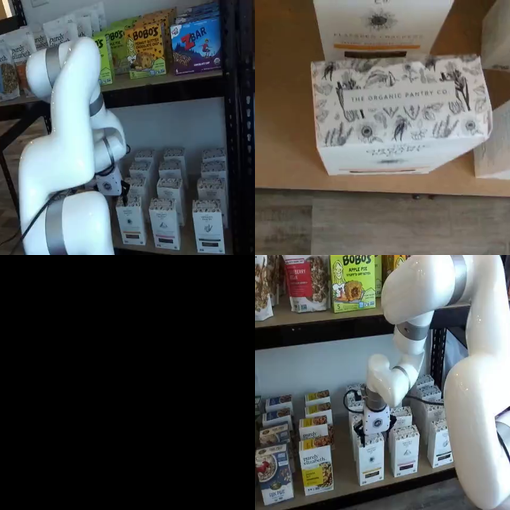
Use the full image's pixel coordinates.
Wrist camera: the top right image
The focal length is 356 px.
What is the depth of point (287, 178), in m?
0.424
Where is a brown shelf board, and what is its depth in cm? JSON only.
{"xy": [266, 154], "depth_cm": 42.9}
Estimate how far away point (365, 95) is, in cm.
24.8
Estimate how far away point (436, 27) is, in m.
0.342
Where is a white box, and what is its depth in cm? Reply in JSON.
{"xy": [399, 113], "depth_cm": 24.6}
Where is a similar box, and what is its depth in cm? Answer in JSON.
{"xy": [380, 24], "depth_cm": 33.8}
